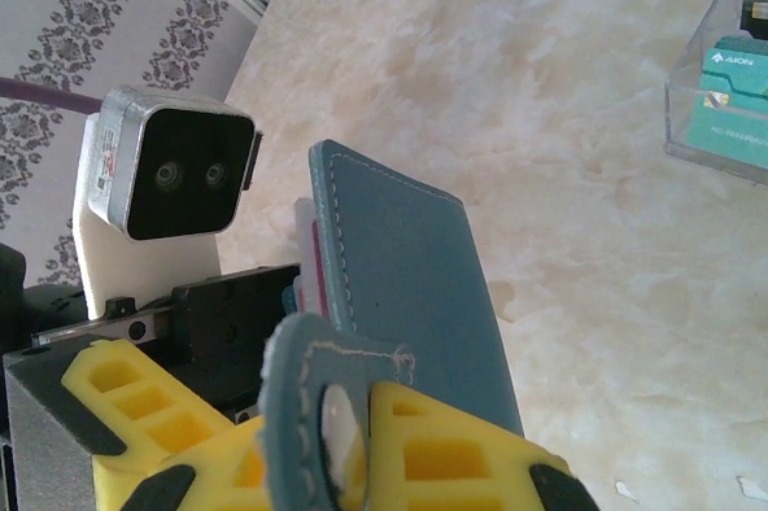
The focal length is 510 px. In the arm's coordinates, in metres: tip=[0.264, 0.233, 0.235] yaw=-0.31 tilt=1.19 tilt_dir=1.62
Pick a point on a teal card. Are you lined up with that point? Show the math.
Teal card: at (732, 116)
Where the gripper would land if it went straight down: (673, 502)
Gap right in the image ≈ 0.090 m
Gap up in the image ≈ 0.165 m
Image right, in the arm's axes = (cos(yaw), sin(yaw)) = (cos(-0.31), sin(-0.31)) = (0.952, -0.305)
Image up, in the arm's axes = (-sin(yaw), cos(yaw)) = (0.305, 0.952)
Move = gap right · image right + gap up · image up = 0.090 · (0.952, -0.305) + 0.165 · (0.305, 0.952) = (0.136, 0.130) m
Target = tip + move = (0.264, 0.233) + (0.136, 0.130) = (0.400, 0.363) m
Length of the move = √(0.136² + 0.130²) = 0.188 m
Lined up (within 0.02 m)? 0.188 ≥ 0.02, so no
